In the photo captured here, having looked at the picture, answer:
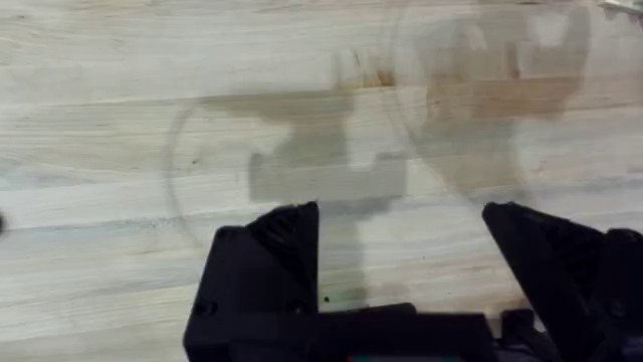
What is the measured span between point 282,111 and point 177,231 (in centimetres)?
19.7

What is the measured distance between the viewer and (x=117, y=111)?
42.2 cm

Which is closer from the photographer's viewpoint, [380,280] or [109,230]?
[109,230]

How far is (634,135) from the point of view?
49.8 centimetres

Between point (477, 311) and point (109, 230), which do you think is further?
point (477, 311)

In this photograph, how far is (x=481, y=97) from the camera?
0.47m

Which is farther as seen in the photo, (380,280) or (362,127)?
(380,280)

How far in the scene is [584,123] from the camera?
48.7 centimetres

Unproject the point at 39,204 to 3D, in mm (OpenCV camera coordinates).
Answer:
(-327, 23, 429)

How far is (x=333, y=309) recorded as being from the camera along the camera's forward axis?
1.610 feet

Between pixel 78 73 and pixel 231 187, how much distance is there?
211 millimetres

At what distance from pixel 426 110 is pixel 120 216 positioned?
39.8 centimetres

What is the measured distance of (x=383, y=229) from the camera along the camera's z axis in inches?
18.88

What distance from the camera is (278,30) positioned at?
42.8 centimetres

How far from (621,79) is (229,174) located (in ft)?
1.73

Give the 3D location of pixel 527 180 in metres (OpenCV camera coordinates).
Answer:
(0.281, -0.006, 0.491)

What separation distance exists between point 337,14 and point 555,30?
0.28m

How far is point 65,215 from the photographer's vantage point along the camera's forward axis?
17.08 inches

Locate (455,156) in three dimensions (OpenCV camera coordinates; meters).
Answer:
(0.178, -0.037, 0.475)

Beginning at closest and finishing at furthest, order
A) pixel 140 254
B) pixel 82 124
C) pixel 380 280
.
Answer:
pixel 82 124
pixel 140 254
pixel 380 280

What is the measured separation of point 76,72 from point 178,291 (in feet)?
0.92

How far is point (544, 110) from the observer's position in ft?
1.57

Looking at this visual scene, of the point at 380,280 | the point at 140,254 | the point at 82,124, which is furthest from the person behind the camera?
the point at 380,280
